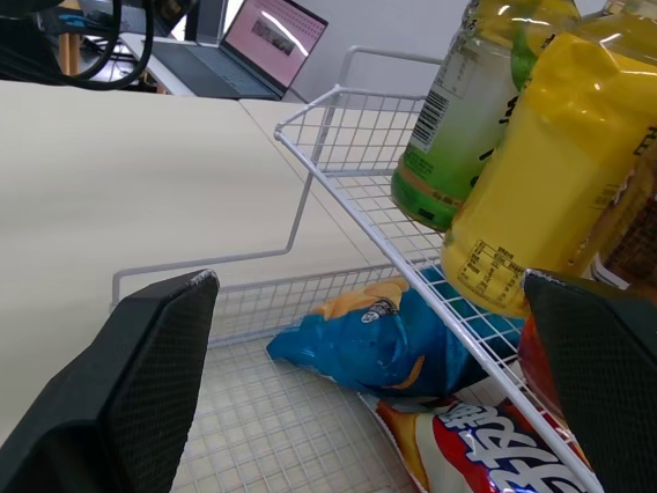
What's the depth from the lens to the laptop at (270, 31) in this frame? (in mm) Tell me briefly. Around 1155 mm.
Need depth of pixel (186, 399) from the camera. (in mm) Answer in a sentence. The camera is 83 mm from pixel (186, 399).
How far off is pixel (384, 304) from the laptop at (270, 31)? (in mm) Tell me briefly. Somewhere around 1090 mm.
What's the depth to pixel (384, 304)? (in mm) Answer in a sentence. The camera is 253 mm from pixel (384, 304).
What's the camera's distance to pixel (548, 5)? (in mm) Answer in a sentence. I'd estimate 189 mm.
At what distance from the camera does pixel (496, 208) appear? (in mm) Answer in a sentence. That's 196 mm.
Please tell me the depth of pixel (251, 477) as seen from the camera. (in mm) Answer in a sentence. It's roughly 262 mm from the lens.
